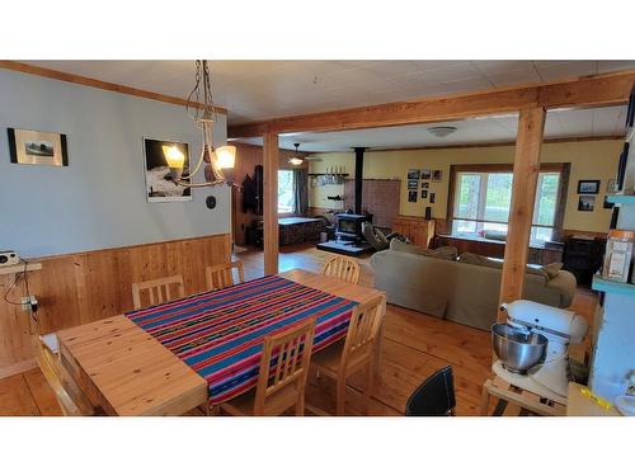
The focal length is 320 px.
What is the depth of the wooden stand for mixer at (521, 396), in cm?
146.5
